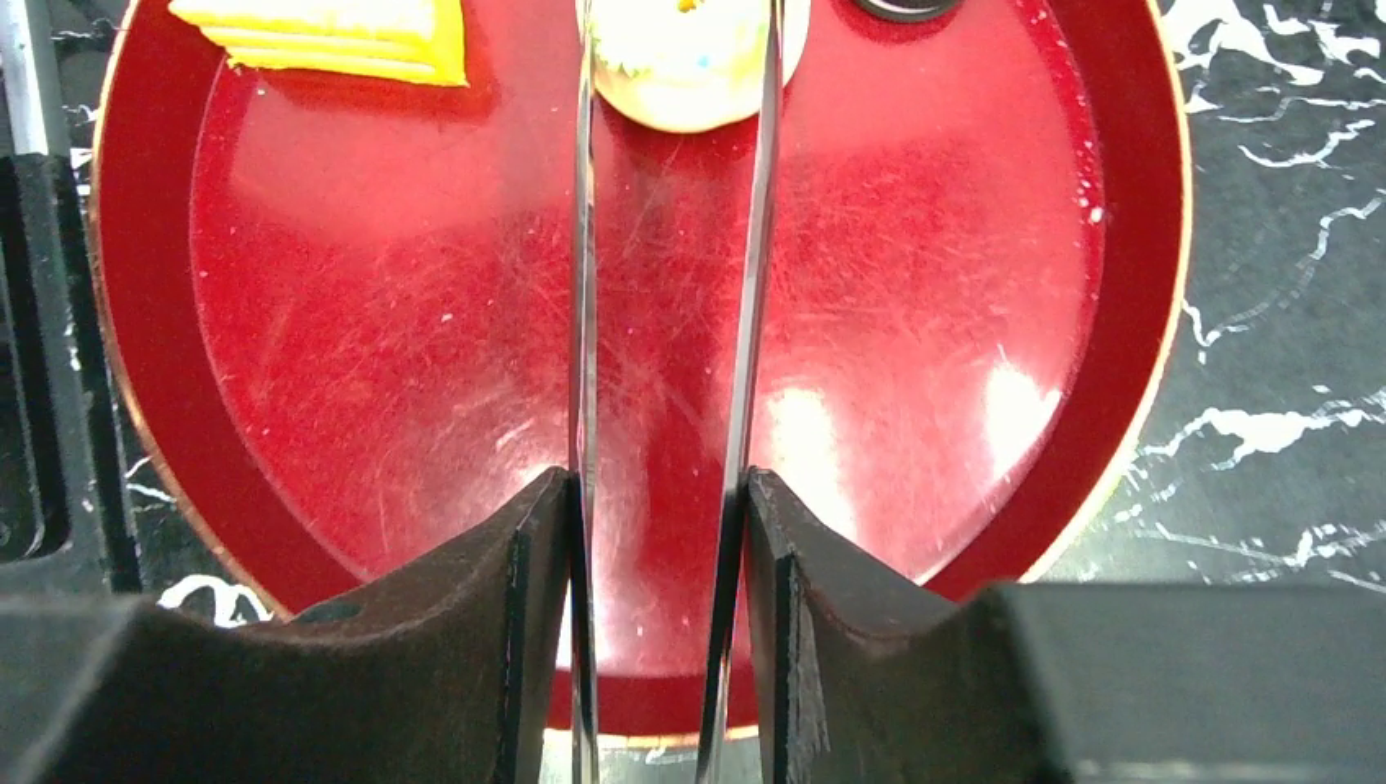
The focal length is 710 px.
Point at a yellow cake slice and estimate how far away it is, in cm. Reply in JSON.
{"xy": [391, 40], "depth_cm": 19.2}
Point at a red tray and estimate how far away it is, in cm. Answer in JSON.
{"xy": [334, 211], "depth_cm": 21.8}
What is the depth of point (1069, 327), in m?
0.210
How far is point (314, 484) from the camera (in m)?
0.213
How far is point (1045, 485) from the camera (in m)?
0.201
